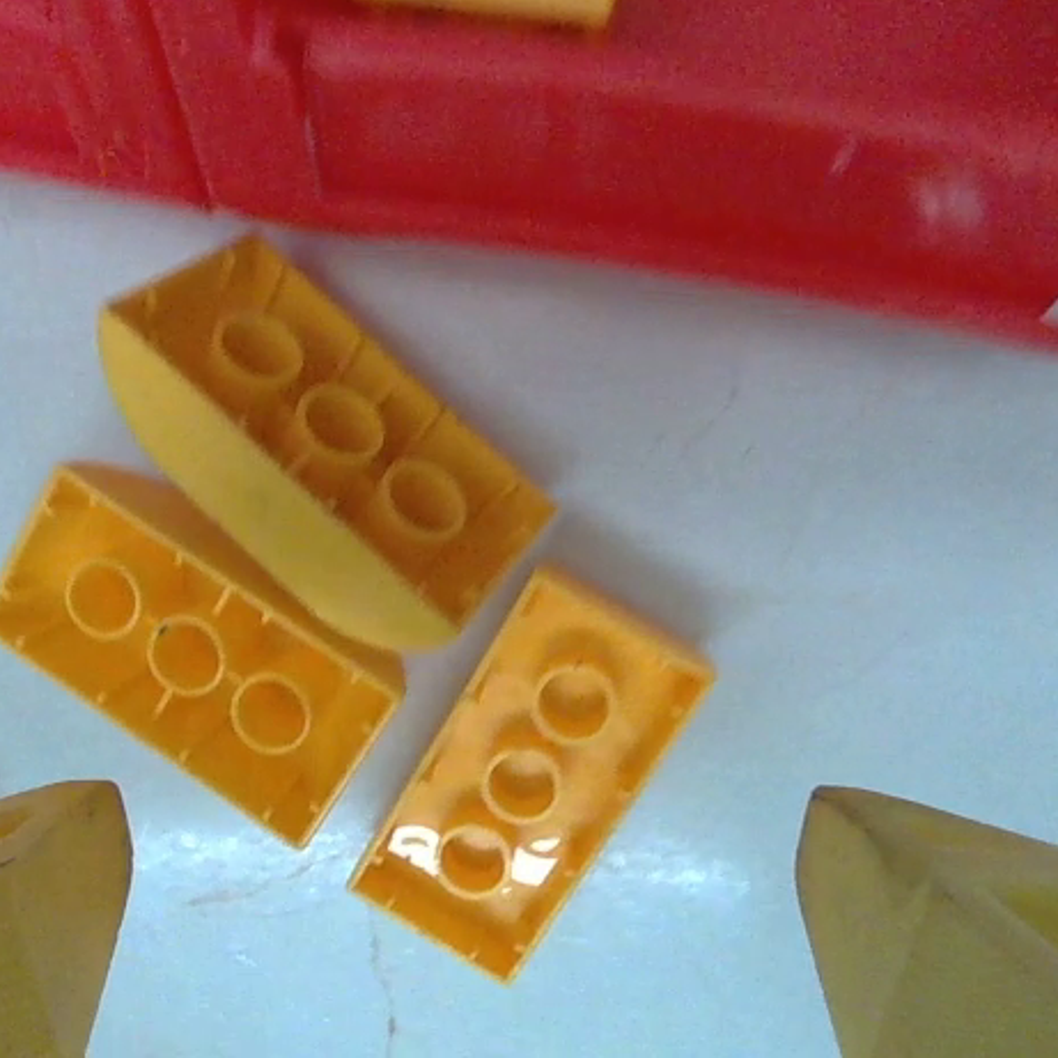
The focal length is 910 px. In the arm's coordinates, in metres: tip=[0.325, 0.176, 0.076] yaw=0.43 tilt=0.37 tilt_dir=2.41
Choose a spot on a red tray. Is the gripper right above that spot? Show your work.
Red tray: pixel (685, 118)
Going straight down, the gripper lands at: (513, 677)
Offset right in the image ≈ 0.021 m
Offset up in the image ≈ 0.074 m
Image right, in the arm's axes = (cos(yaw), sin(yaw)) = (cos(0.43), sin(0.43)) = (0.909, 0.417)
Image up, in the arm's axes = (-sin(yaw), cos(yaw)) = (-0.417, 0.909)
Move = offset right × image right + offset up × image up = 0.021 × (0.909, 0.417) + 0.074 × (-0.417, 0.909) = (-0.012, 0.076) m
New position = tip + move = (0.325, 0.176) + (-0.012, 0.076) = (0.313, 0.252) m
Length of the move = √((-0.012)² + 0.076²) = 0.077 m
Lined up (within 0.02 m)? 0.077 ≥ 0.02, so no
